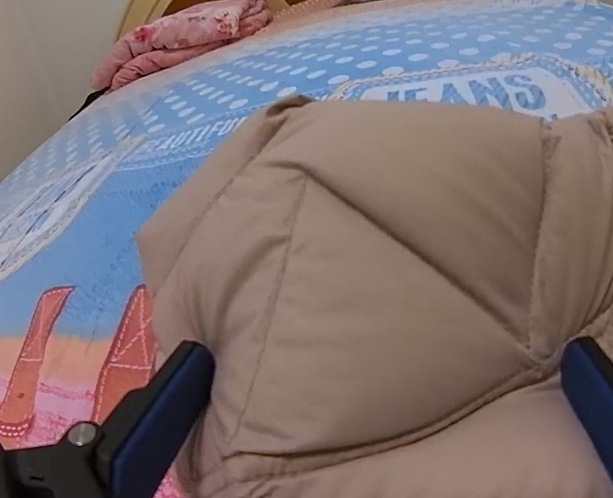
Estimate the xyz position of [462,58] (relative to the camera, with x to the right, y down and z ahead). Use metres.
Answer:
(0.221, -0.281, 0.531)

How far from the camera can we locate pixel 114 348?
27.8 centimetres

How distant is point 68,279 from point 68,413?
0.553ft

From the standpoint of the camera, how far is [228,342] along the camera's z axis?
116 mm

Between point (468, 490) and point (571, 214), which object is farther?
point (571, 214)

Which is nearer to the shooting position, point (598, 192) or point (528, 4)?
point (598, 192)

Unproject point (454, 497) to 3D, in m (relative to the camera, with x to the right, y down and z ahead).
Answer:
(0.032, 0.060, 0.081)

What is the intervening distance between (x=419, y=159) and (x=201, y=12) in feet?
4.034

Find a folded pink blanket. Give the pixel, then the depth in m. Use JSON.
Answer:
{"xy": [184, 33], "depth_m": 1.084}

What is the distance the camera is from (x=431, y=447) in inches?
3.73

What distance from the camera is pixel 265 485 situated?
0.300ft

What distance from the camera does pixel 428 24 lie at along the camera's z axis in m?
0.728

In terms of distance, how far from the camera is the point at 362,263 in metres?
0.117

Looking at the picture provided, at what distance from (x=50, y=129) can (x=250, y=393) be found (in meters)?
2.322

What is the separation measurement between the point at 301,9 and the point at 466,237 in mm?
1404

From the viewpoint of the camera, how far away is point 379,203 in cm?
12.3

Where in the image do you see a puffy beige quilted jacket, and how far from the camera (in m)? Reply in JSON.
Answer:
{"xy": [409, 277], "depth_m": 0.116}

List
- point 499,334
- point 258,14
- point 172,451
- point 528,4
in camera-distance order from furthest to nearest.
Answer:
point 258,14 → point 528,4 → point 499,334 → point 172,451

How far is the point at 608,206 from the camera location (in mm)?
121
